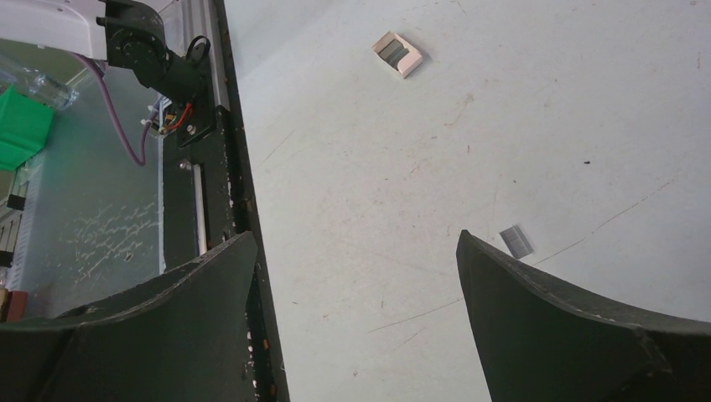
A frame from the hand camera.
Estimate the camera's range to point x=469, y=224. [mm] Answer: 315 mm
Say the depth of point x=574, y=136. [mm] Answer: 302 mm
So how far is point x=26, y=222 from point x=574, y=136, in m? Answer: 0.906 m
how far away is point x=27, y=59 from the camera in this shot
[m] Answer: 0.732 m
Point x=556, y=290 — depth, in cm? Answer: 8.8 cm
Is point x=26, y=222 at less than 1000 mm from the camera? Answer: yes
